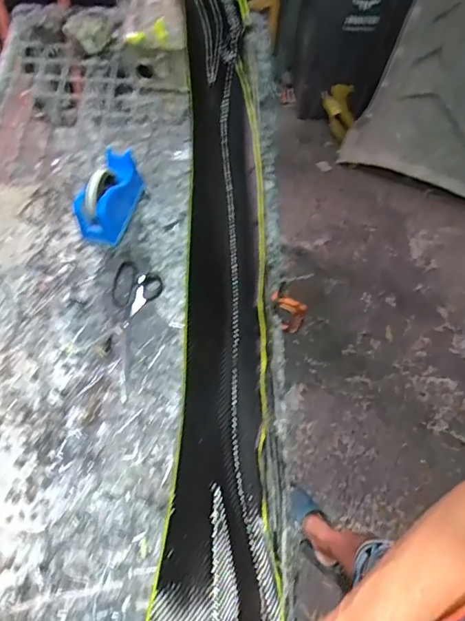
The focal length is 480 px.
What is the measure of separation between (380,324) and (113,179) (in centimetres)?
115.7

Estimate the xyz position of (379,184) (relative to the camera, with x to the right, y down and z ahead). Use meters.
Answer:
(0.620, -0.533, 2.031)

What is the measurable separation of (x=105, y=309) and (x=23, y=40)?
31.94 inches

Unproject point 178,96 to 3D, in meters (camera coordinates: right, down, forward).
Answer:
(-0.120, -0.475, 1.066)

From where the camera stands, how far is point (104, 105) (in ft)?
3.537

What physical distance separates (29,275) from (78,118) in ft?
1.406

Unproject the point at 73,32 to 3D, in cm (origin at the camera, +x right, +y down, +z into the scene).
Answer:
(-36.4, -63.8, 110.5)

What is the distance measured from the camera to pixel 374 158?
2019mm

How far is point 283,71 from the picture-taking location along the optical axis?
101.72 inches

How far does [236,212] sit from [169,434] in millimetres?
395

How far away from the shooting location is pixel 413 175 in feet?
6.589

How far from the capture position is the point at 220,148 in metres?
0.942

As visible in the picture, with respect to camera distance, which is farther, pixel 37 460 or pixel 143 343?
pixel 143 343

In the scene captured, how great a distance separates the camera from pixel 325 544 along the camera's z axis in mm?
1198

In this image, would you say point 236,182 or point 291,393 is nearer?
point 236,182

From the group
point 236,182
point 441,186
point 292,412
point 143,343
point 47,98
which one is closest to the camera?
point 143,343

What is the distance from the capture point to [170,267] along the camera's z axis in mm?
846

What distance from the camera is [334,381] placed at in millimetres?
1581

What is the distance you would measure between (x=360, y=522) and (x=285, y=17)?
2.267 metres

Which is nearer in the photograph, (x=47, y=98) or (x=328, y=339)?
(x=47, y=98)

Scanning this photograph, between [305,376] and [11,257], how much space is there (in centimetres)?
102.2

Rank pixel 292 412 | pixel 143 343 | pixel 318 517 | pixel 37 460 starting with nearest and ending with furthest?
pixel 37 460, pixel 143 343, pixel 318 517, pixel 292 412

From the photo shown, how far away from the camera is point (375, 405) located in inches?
60.99
